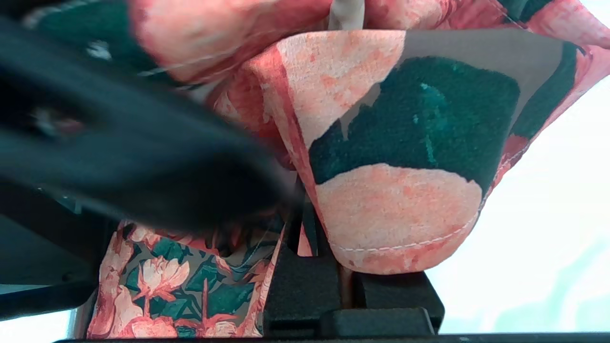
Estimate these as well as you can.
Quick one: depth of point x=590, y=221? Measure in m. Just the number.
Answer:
0.280
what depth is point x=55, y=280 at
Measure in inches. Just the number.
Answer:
13.0
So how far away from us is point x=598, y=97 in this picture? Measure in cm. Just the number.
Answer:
33.5
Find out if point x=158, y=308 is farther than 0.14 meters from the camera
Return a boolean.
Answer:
true
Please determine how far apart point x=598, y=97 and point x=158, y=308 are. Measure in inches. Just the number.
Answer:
21.0
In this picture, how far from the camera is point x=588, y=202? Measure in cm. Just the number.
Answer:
28.8
